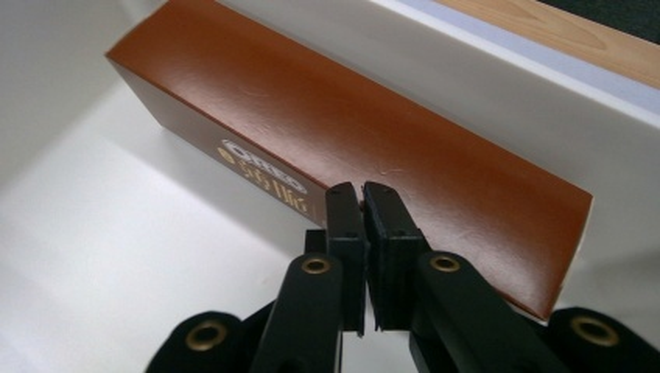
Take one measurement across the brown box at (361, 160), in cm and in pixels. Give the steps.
Actual size ≈ 18.7 cm
Edges: (123, 37), (567, 267)
Size in pixels = sqrt((567 - 123)^2 + (267 - 37)^2) = 500 px
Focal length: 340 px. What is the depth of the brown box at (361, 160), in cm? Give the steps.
Distance = focal length * actual size / size in pixels = 340 * 18.7 / 500 = 12.7 cm
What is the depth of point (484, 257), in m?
0.100
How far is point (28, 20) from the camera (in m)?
0.146
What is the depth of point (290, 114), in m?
0.129
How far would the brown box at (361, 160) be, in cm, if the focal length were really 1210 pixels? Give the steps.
Distance = focal length * actual size / size in pixels = 1210 * 18.7 / 500 = 45.3 cm
